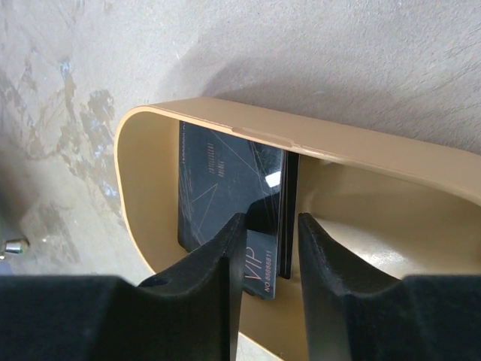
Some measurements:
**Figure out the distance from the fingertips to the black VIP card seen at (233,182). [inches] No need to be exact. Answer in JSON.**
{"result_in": 1}

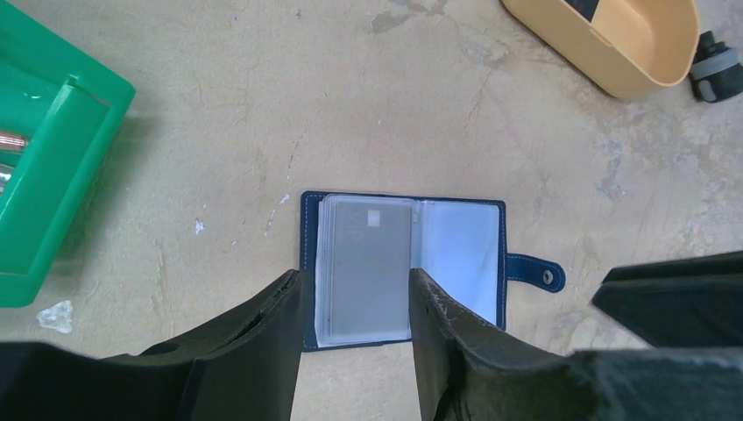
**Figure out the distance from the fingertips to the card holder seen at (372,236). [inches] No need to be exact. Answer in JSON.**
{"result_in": 4}

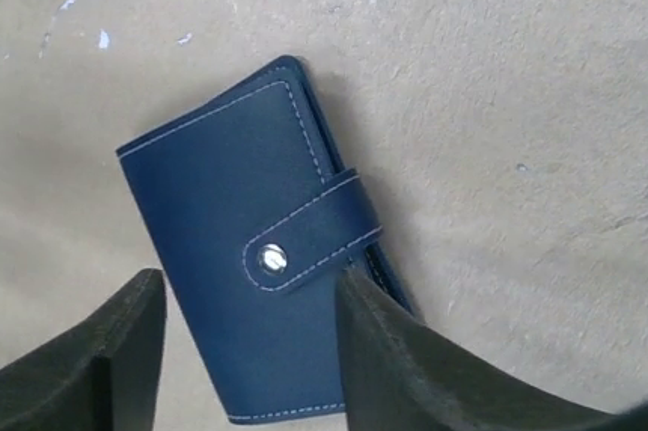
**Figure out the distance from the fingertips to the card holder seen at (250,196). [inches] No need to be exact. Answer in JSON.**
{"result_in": 2}

